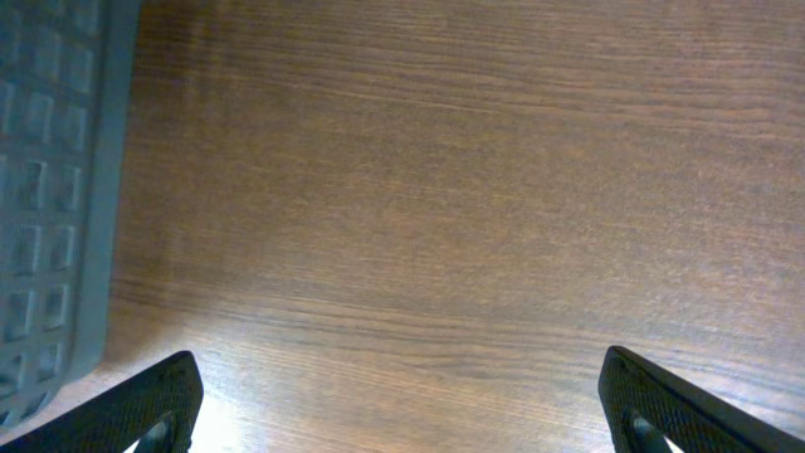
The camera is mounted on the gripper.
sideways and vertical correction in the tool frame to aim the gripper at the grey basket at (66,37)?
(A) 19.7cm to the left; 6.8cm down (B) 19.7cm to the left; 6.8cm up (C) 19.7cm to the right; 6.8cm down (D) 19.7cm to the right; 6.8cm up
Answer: (B) 19.7cm to the left; 6.8cm up
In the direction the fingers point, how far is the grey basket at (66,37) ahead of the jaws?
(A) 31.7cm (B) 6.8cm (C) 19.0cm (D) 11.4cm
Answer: (C) 19.0cm
